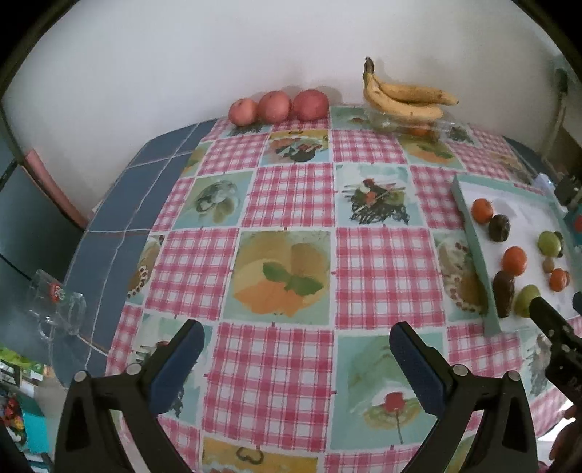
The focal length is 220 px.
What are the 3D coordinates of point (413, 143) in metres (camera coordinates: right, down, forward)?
(0.218, -0.206, 0.332)

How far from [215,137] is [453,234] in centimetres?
49.1

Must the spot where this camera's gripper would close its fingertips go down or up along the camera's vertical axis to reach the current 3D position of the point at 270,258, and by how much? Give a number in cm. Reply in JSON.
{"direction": "up", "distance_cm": 3.2}

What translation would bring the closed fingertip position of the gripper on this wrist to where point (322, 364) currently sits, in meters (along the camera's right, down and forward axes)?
(0.026, 0.066, 0.059)

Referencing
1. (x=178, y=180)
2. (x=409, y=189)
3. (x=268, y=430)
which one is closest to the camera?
(x=268, y=430)

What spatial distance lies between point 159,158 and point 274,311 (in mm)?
484

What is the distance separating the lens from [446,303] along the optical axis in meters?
0.199

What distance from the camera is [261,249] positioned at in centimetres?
26.5

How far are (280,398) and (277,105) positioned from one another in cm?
49.0

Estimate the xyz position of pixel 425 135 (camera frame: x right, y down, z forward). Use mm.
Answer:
(255, -237, 337)

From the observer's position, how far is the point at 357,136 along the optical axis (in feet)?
1.168

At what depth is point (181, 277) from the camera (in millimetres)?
260

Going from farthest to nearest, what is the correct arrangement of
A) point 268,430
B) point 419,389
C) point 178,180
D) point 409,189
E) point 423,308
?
point 178,180, point 409,189, point 423,308, point 268,430, point 419,389

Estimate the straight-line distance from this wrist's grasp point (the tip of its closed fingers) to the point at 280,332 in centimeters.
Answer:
9.1

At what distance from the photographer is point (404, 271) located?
0.226m

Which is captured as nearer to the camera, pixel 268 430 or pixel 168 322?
pixel 268 430

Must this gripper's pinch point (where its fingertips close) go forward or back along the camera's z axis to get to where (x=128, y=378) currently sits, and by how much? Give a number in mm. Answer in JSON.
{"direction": "back", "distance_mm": 77}

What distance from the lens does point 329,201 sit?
0.949 feet

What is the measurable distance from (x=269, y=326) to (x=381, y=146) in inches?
13.13

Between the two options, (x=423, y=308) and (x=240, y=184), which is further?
(x=240, y=184)

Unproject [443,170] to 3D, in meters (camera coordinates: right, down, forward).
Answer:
(0.242, -0.140, 0.288)

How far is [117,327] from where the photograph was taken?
231 millimetres

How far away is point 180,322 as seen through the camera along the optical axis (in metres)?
0.229

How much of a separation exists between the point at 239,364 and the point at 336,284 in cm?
12.9

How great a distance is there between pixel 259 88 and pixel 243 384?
586mm

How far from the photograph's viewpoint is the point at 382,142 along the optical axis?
1.112 ft
